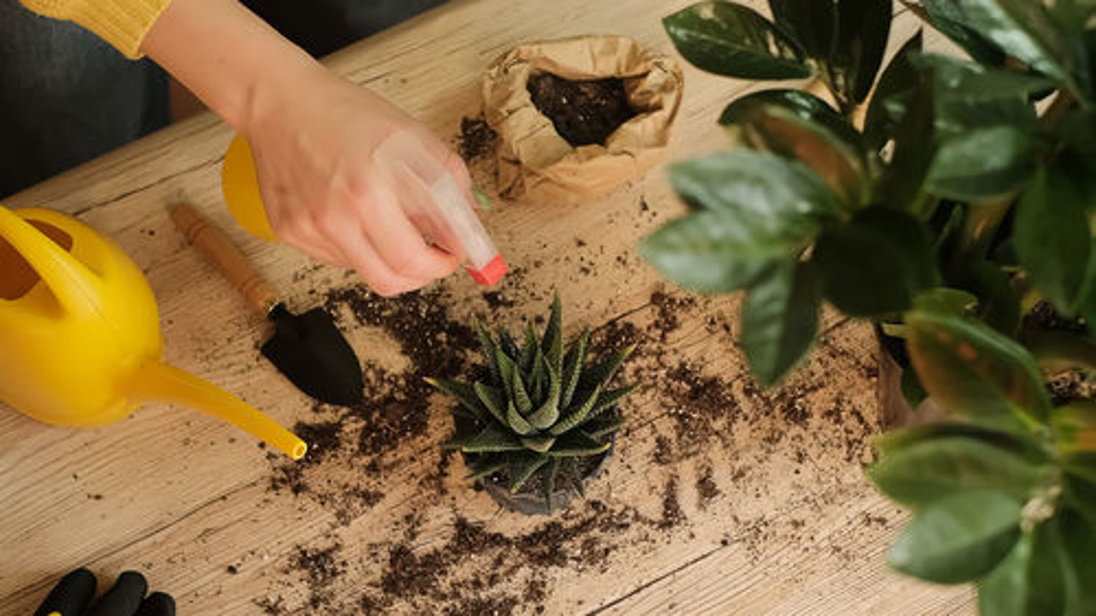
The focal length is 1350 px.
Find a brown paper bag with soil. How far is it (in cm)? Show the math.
Pixel: (542, 139)
Endpoints: (498, 147), (682, 77)
Apparent span = √((682 − 498)² + (147 − 77)²) = 197 px
Real span ≈ 14.7 cm
Depth = focal length × real span / apparent span = 1350 × 14.7 / 197 = 100.7 cm
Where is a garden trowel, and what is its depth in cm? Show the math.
Pixel: (292, 332)
Endpoints: (176, 207), (356, 400)
Apparent span = √((356 − 176)² + (400 − 207)²) = 264 px
Real span ≈ 19.7 cm
Depth = focal length × real span / apparent span = 1350 × 19.7 / 264 = 100.7 cm
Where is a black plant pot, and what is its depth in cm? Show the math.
Pixel: (538, 498)
Endpoints: (498, 503), (608, 463)
Apparent span = √((608 − 498)² + (503 − 463)²) = 117 px
Real span ≈ 8.4 cm
Depth = focal length × real span / apparent span = 1350 × 8.4 / 117 = 96.9 cm
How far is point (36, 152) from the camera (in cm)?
129.3
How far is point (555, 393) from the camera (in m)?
0.92
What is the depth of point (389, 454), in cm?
101.7
